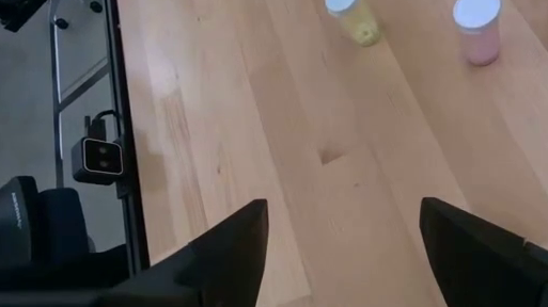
Laterally, the pink bottle at column 479, row 4 lies away from the gripper tips by 9 cm right.
The yellowish bottle at column 345, row 3 sits 19 cm from the gripper's fingertips.
In the pointing direction, the distance still to close between the jaws and the pink bottle at column 479, row 4 is 13 cm.
